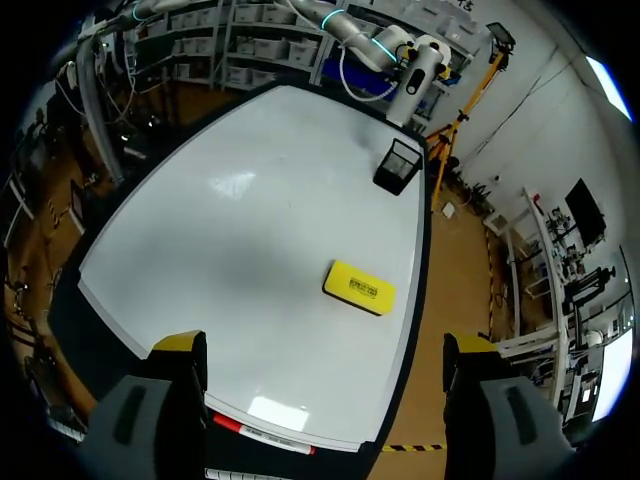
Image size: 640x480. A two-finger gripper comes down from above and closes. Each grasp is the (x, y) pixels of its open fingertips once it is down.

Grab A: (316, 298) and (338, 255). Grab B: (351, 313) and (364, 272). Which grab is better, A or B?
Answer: B

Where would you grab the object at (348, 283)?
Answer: [[339, 311], [369, 272]]

